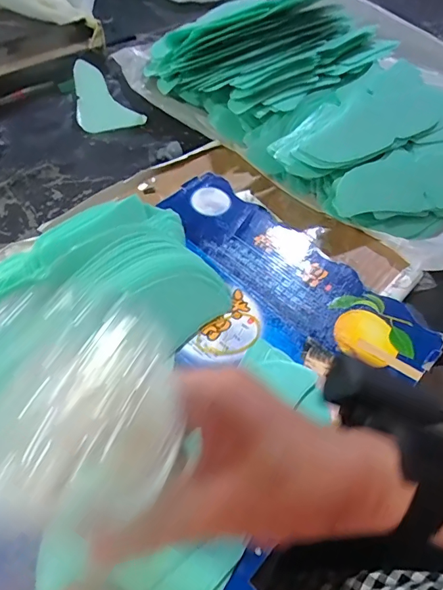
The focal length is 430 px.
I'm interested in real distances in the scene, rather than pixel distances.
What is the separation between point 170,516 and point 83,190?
1.305ft

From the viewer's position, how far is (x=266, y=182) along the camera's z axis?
0.508 metres

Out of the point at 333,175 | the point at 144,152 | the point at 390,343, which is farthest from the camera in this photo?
the point at 144,152

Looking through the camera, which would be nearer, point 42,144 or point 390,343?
point 390,343

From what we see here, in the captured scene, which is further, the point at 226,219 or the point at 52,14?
the point at 52,14

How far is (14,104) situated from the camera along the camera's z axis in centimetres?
56.1

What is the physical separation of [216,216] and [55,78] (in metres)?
0.332

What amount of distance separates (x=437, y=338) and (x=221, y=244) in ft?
0.730

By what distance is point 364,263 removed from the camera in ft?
1.455

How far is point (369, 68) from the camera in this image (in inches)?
21.99

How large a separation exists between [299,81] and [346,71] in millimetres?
68

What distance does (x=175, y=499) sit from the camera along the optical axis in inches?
7.27

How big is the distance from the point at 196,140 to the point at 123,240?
0.239 metres

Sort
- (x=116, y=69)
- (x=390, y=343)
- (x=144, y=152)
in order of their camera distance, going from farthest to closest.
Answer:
(x=116, y=69), (x=144, y=152), (x=390, y=343)

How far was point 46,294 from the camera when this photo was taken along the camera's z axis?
335mm

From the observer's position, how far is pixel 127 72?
0.603 metres

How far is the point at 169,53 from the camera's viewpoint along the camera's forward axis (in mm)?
563

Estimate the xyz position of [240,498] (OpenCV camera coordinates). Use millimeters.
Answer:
(9, 90, 189)

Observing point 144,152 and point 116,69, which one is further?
point 116,69

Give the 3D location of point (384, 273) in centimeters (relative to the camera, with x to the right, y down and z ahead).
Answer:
(16.5, -2.2, 43.8)

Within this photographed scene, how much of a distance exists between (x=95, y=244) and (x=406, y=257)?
30.6 centimetres

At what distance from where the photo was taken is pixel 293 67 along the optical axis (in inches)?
20.59

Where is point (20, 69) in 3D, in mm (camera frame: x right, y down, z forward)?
(-255, -287, 547)
